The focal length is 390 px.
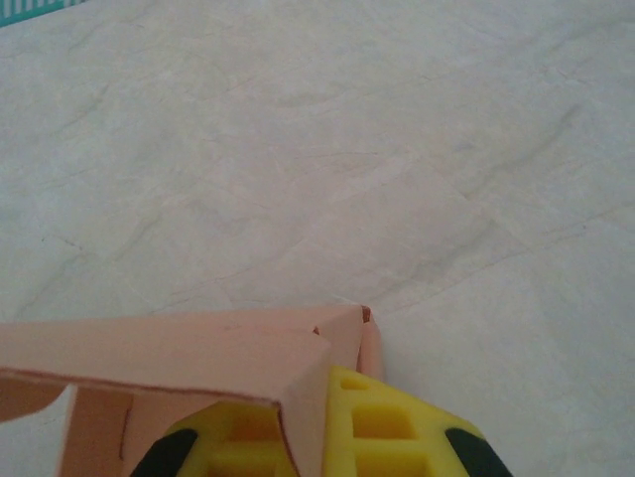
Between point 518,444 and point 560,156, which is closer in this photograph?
point 518,444

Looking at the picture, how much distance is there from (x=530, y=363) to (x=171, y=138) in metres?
0.275

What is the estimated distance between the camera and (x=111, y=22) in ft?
1.163

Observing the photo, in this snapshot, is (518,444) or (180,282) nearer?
(518,444)

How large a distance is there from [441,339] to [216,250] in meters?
0.145

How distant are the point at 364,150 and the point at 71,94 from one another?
0.847 ft

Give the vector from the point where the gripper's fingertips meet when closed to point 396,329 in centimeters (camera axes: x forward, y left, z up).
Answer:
(12.1, -4.4, -1.4)

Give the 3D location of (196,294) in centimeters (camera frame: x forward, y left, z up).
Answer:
(24.3, 7.2, -3.4)

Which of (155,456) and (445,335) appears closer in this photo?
(155,456)

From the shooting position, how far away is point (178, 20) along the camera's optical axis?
1.110ft

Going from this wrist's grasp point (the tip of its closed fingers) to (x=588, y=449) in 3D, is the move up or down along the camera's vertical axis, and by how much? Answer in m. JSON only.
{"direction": "down", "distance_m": 0.062}

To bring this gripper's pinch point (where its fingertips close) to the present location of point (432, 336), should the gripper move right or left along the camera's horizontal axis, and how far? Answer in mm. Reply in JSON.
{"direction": "right", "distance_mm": 63}

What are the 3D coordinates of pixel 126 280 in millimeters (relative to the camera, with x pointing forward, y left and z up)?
(255, 123, -27)

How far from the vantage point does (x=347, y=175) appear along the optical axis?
9.99 inches

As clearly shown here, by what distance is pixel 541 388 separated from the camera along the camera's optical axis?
0.630 ft

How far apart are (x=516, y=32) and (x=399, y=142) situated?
119 mm

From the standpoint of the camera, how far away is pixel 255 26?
319 millimetres

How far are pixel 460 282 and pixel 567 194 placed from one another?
8.2 centimetres

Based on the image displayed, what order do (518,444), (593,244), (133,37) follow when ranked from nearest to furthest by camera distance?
1. (518,444)
2. (593,244)
3. (133,37)

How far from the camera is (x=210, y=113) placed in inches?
11.55

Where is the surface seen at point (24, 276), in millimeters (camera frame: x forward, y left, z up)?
(271, 203, -26)

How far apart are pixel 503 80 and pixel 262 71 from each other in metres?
0.173

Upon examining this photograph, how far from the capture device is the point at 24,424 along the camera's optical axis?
23.3 centimetres

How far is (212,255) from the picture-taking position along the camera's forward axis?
251 millimetres

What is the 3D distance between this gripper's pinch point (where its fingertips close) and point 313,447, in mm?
34

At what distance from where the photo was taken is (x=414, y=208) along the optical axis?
0.238 meters

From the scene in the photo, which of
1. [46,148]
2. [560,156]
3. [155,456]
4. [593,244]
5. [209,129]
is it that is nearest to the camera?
[155,456]
